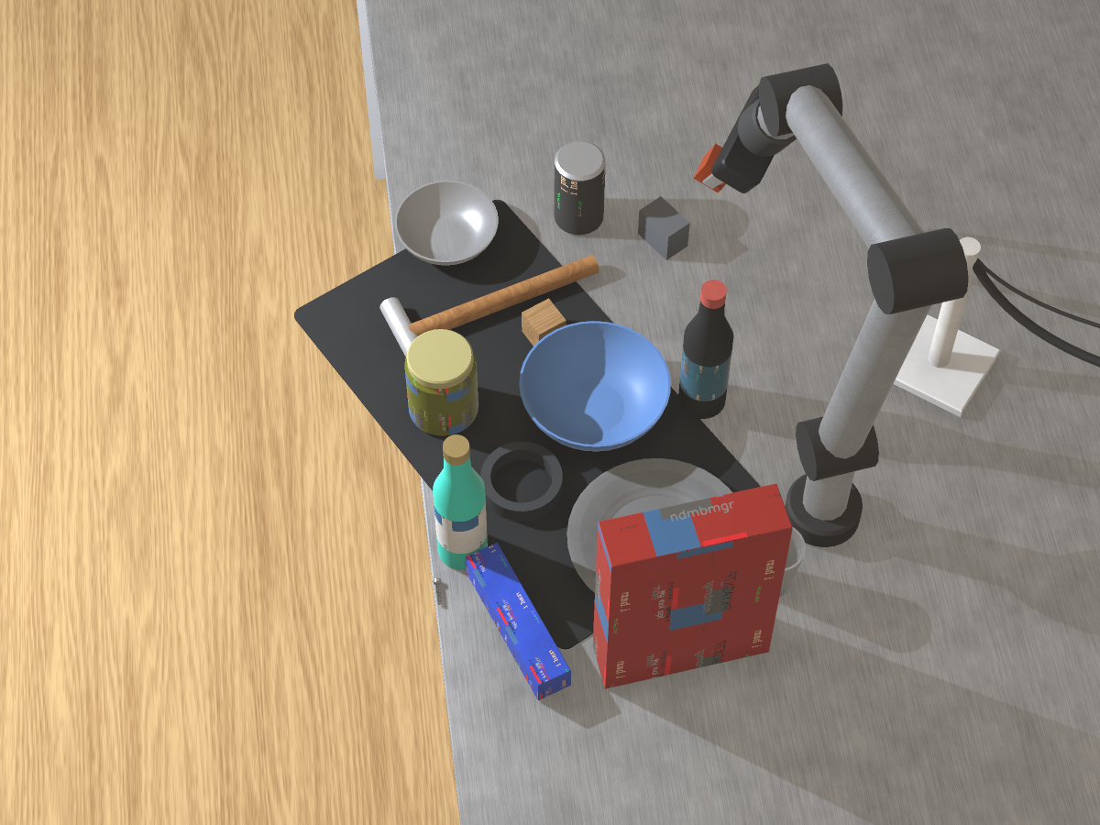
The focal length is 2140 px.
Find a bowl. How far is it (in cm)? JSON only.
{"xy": [595, 385], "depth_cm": 271.0}
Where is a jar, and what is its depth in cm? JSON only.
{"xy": [441, 382], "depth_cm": 257.5}
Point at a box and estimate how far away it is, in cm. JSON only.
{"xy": [688, 584], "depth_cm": 231.8}
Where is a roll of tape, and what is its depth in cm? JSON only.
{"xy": [529, 455], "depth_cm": 264.2}
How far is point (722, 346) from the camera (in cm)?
256.9
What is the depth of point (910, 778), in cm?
242.5
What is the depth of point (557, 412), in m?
2.686
